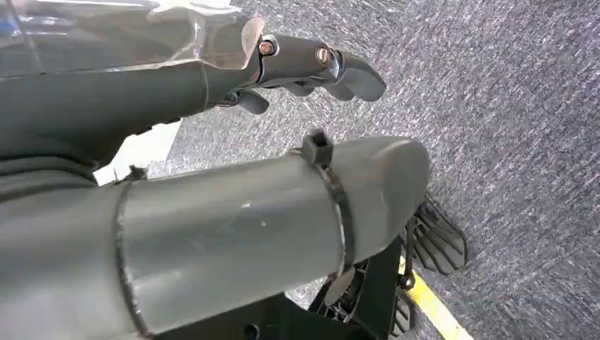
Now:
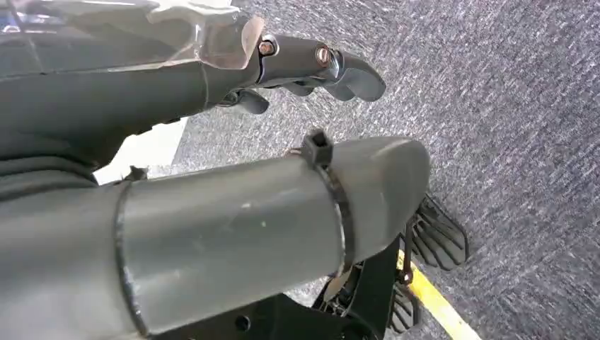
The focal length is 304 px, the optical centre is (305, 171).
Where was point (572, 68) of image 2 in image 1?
[577, 76]
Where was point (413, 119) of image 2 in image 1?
[415, 122]
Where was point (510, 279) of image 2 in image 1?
[509, 285]
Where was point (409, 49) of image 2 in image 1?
[413, 51]
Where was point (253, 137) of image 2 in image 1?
[251, 135]
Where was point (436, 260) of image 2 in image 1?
[434, 264]
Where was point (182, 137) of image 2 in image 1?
[178, 133]
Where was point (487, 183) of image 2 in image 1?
[488, 188]
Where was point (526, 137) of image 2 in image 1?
[528, 143]
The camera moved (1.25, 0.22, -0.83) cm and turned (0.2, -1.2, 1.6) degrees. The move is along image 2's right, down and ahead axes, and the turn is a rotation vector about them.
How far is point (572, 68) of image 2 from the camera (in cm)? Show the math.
In image 1: (577, 76)
Lens distortion: small
Corrected for the turn = (577, 76) rotated by (-0.2, 1.2, -1.6) degrees = (586, 68)
Shift in x = 586 - 572 = 14 px
Pixels from centre = 586 - 305 = 281 px
Depth = (focal length * move right - pixels from centre * move ahead) / shift = (304 * 1.25 - 281 * (-0.83)) / 14 = (380 - (-233.23)) / 14 = 613.23 / 14 = 43.8 cm
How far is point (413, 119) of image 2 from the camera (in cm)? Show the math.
In image 1: (415, 122)
Lens distortion: small
Corrected for the turn = (415, 122) rotated by (-0.2, 1.2, -1.6) degrees = (421, 120)
Shift in x = 421 - 413 = 8 px, too small to triangulate
Depth ~ 59.3 cm
